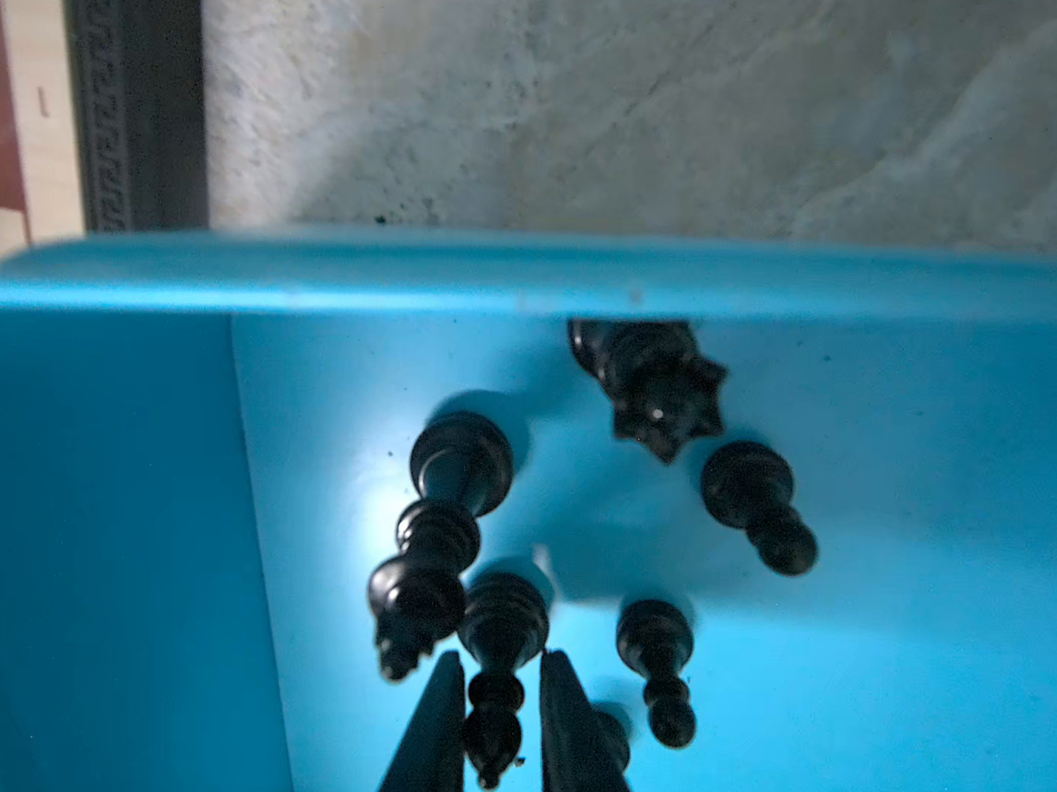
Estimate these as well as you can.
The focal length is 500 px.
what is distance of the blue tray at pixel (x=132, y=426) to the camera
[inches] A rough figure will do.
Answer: 3 in
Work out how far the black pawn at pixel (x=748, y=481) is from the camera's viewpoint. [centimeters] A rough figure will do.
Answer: 9 cm
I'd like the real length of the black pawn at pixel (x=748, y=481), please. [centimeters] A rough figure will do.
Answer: 2 cm
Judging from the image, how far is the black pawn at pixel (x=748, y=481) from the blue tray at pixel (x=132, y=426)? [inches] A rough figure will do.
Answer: 4 in
